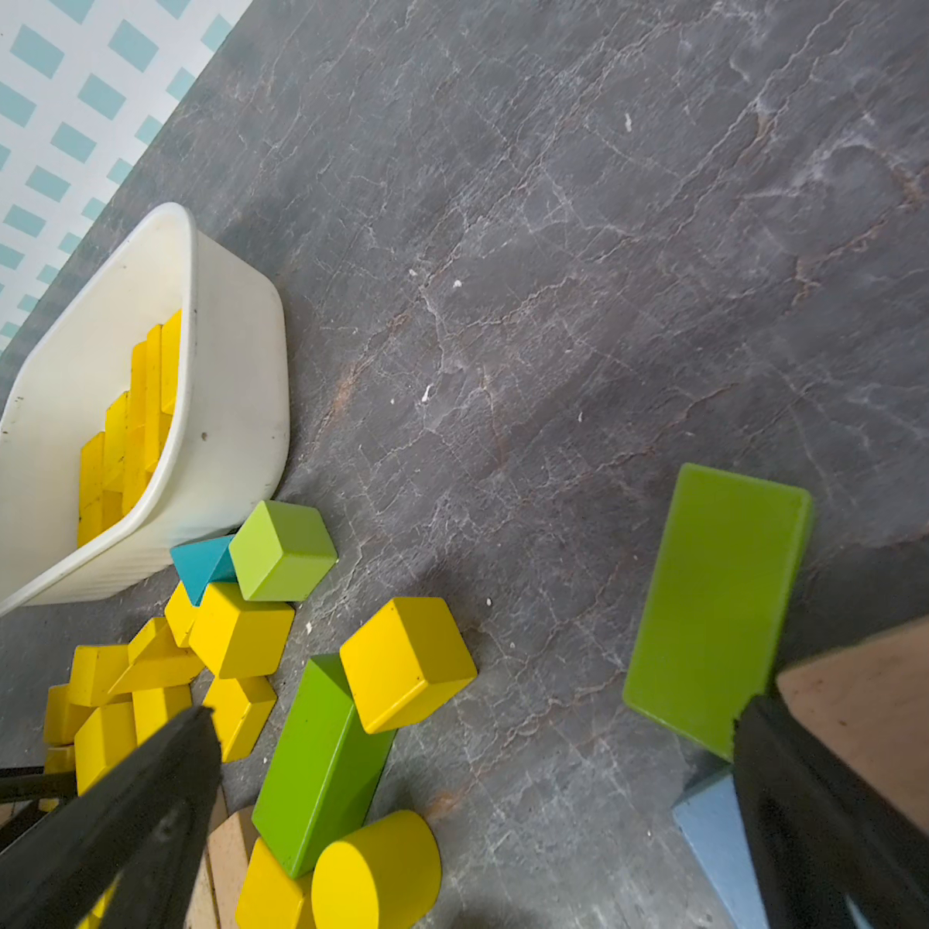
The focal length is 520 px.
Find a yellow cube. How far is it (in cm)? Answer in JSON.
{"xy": [406, 659], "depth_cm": 16.6}
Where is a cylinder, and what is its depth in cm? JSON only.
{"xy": [375, 882], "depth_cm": 15.7}
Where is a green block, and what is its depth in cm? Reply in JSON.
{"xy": [737, 530], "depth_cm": 12.1}
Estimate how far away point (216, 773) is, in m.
0.096
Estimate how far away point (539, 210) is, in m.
0.212
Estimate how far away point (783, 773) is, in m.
0.082
